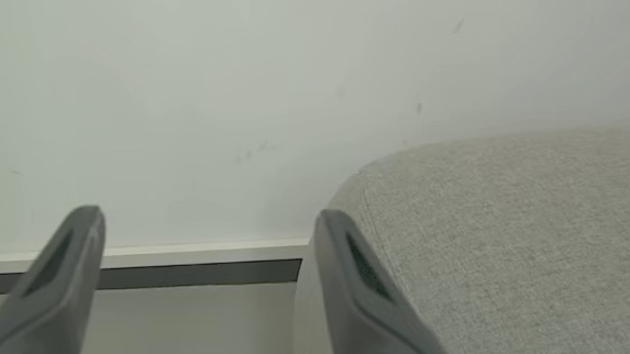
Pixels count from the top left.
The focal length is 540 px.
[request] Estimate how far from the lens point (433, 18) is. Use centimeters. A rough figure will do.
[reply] 56 centimeters
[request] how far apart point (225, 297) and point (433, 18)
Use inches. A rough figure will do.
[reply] 16 inches
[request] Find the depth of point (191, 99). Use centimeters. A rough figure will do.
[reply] 56 centimeters
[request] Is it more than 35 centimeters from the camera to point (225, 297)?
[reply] yes
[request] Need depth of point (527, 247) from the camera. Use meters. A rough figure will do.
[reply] 0.29 meters
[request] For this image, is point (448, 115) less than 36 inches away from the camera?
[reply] yes
